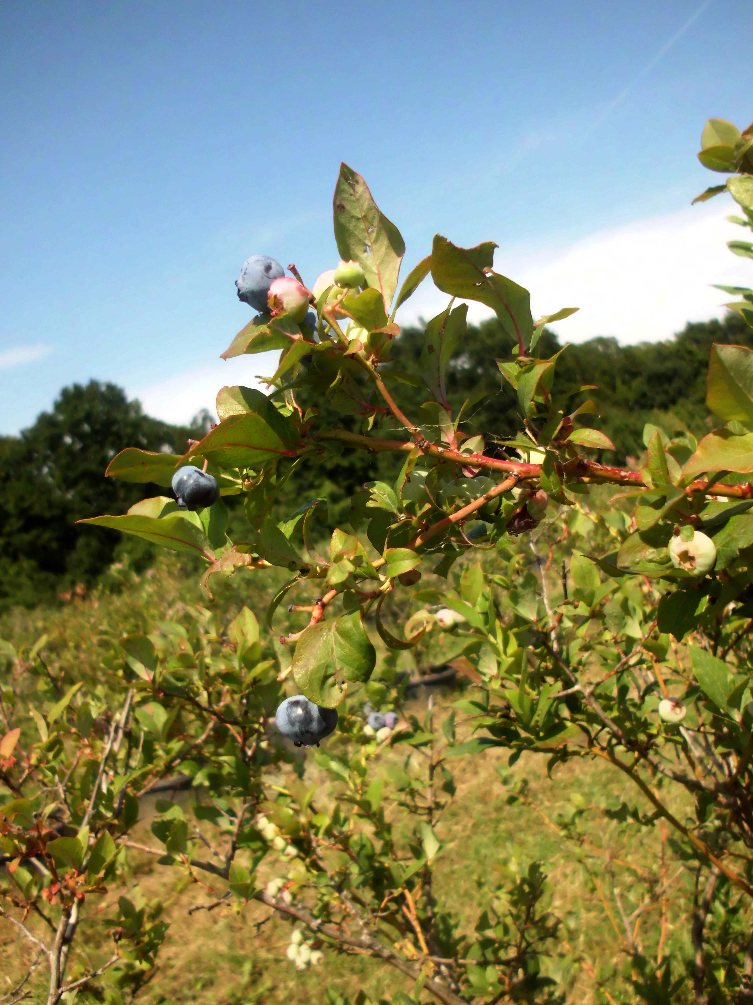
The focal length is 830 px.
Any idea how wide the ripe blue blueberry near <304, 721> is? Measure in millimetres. 14 millimetres
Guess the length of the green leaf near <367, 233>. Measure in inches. 1.6 inches
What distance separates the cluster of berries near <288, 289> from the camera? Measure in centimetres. 21.5 centimetres
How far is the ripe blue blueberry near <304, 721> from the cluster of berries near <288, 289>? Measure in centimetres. 12.8 centimetres
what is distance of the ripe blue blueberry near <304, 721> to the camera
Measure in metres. 0.255 metres
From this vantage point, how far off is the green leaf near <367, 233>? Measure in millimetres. 230 millimetres
